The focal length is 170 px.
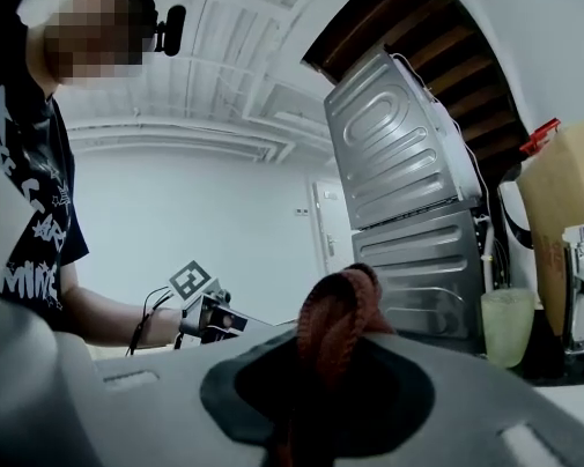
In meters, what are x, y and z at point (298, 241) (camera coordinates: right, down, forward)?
(0.091, 0.101, 2.354)

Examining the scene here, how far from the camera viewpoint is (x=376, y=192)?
0.655 meters

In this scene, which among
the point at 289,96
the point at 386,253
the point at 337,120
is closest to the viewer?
the point at 386,253

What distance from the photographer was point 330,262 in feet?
8.096

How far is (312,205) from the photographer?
2597mm

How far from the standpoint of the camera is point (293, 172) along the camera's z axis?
8.444 ft

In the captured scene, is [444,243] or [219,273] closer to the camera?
[444,243]

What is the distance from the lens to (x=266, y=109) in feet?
5.809

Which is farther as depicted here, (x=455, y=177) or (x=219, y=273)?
(x=219, y=273)

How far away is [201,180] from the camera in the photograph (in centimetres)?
192.7

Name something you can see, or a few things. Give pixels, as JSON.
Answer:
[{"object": "cloth", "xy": [337, 306]}]

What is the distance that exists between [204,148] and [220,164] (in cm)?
27.4

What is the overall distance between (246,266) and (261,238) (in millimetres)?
379

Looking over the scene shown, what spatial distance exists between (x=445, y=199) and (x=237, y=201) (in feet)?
6.643

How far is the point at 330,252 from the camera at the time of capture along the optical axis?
250.6 centimetres

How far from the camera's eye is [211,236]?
1850mm

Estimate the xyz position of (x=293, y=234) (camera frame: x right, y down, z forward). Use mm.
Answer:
(14, 7, 2343)

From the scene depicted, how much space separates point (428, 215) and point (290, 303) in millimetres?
1939
